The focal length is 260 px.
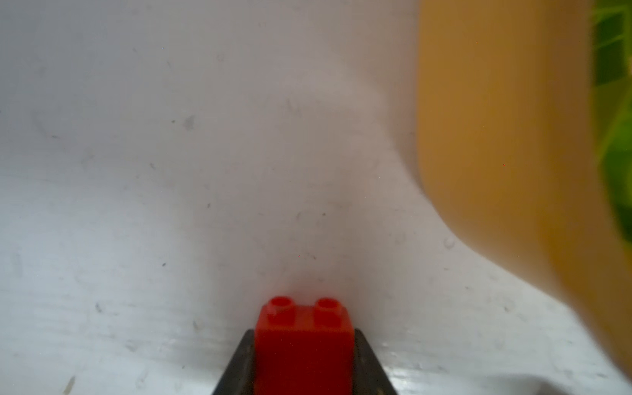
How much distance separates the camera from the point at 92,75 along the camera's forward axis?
8.7cm

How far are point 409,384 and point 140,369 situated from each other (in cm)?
10.3

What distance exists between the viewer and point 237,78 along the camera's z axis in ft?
0.292

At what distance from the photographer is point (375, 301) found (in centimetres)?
9.8

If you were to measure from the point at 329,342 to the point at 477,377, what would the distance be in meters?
0.064

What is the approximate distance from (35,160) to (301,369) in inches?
4.57

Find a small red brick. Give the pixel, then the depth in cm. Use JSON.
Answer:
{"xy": [304, 368], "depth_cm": 7.8}

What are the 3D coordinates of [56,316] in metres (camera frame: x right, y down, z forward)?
(-0.098, 0.042, 0.092)

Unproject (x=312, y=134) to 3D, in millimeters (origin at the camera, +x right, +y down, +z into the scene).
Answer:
(-2, -21, 91)

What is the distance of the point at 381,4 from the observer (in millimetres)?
89

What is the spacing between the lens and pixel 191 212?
0.303ft

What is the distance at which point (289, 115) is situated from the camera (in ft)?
0.297

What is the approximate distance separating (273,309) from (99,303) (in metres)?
0.068

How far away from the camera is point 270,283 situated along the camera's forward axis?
0.096 metres

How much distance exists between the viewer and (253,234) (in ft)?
0.309
